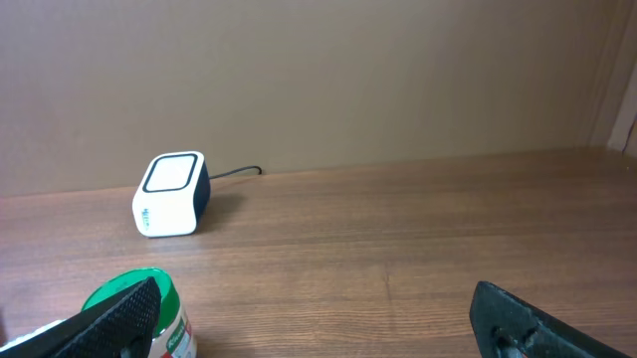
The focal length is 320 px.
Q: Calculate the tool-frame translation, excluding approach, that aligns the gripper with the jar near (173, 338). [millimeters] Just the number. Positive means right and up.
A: [-111, -146]
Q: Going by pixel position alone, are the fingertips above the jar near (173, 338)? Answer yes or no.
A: Yes
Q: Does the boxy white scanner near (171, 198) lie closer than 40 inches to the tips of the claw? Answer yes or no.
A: Yes
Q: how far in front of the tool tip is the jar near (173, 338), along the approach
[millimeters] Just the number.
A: 102
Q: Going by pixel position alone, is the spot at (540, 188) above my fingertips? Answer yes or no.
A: Yes
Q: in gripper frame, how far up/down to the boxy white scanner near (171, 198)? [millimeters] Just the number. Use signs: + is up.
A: -144
